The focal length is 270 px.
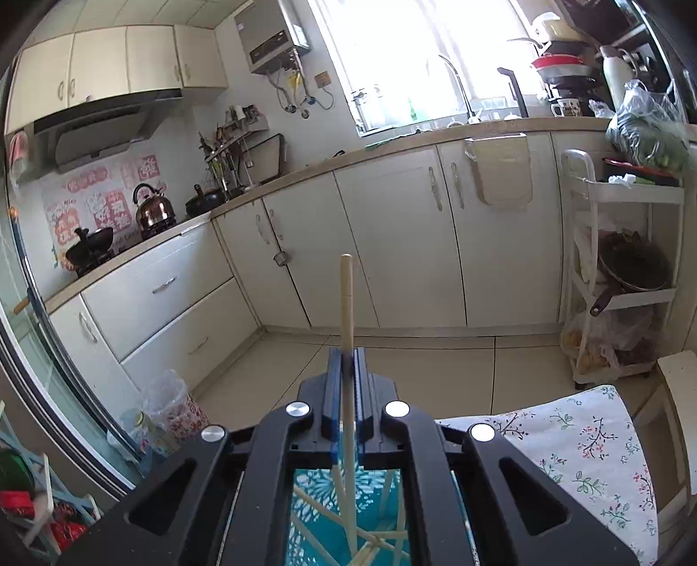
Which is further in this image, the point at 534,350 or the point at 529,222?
the point at 534,350

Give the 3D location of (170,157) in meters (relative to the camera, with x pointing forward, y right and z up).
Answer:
(1.446, -1.228, 0.881)

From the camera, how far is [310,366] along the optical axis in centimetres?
116.3

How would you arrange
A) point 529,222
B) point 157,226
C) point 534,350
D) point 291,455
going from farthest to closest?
point 157,226
point 534,350
point 529,222
point 291,455

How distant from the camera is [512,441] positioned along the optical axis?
22.3cm

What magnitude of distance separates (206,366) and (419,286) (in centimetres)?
105.4

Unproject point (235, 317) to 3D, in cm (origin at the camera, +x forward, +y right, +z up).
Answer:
(135.7, -60.2, -17.9)

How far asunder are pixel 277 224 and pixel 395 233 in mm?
501

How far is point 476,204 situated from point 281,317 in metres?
1.062

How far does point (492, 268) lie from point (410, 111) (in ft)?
3.003

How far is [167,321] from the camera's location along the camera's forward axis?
101.0 cm

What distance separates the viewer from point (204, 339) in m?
1.172

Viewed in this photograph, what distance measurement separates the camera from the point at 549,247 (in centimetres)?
68.6

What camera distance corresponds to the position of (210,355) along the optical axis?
1.194m

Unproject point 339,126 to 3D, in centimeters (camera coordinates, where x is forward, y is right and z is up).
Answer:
(130.8, -4.9, 85.3)

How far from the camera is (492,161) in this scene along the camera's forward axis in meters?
0.562

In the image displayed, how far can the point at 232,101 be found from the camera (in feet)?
4.673

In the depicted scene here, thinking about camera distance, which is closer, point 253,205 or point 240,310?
point 253,205

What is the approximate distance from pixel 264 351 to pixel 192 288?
1.642 ft

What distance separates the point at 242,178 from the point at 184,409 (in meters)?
1.365

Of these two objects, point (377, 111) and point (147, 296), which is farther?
point (377, 111)

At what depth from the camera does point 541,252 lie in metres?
0.708

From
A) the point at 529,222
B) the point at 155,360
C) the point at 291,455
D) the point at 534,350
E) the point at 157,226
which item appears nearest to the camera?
the point at 291,455
